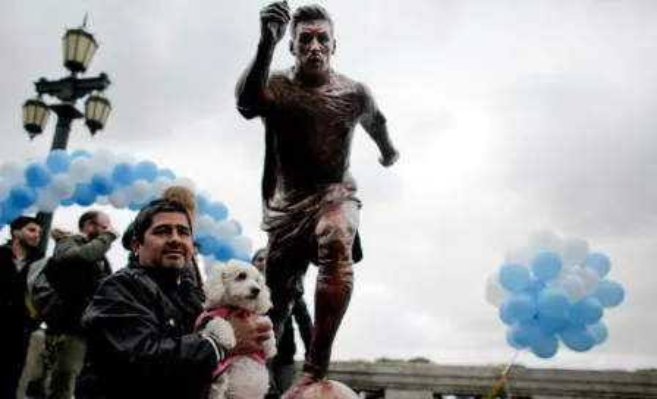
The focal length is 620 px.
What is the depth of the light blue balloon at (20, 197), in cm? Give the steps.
Opposite edges: (8, 197), (36, 197)
True size: about 30.8 cm
Apparent size = 36 - 8 = 28 px
Distance from the camera = focal length * true size / apparent size = 620 * 30.8 / 28 = 682.0 cm
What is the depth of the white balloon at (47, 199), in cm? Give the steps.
Opposite edges: (47, 186), (48, 212)
True size: about 28.9 cm
Apparent size = sqrt((48 - 47)^2 + (212 - 186)^2) = 26 px
Distance from the camera = focal length * true size / apparent size = 620 * 28.9 / 26 = 689.2 cm
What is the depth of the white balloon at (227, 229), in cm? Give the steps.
Opposite edges: (214, 229), (237, 229)
True size: about 27.4 cm
Apparent size = 237 - 214 = 23 px
Distance from the camera = focal length * true size / apparent size = 620 * 27.4 / 23 = 738.6 cm
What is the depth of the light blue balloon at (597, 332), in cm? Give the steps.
Opposite edges: (593, 323), (603, 342)
True size: about 23.7 cm
Apparent size = sqrt((603 - 593)^2 + (342 - 323)^2) = 21 px
Distance from the camera = focal length * true size / apparent size = 620 * 23.7 / 21 = 699.7 cm
